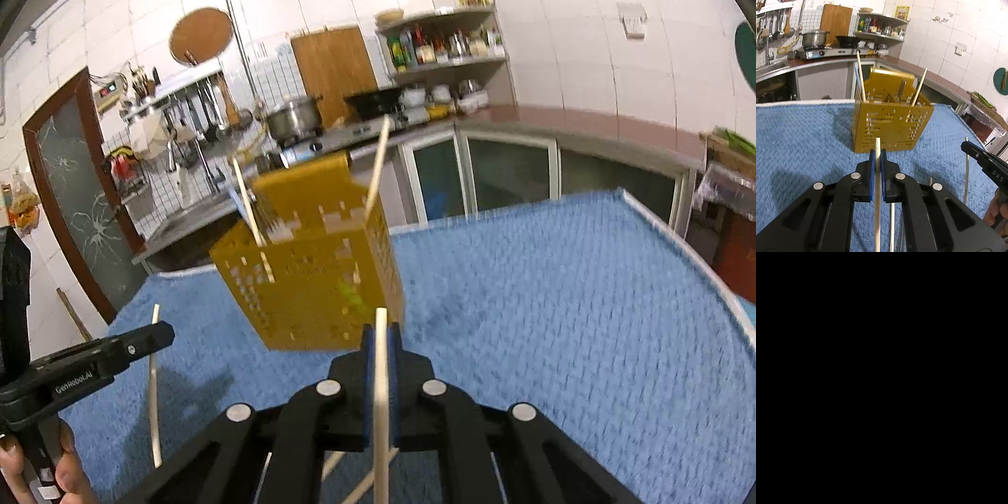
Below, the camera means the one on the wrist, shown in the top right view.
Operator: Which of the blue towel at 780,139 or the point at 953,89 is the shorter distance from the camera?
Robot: the blue towel at 780,139
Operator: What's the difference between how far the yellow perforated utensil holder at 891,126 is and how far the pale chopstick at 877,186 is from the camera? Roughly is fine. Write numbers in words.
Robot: twelve centimetres
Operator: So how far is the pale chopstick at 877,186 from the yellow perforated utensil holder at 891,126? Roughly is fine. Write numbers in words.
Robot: thirteen centimetres
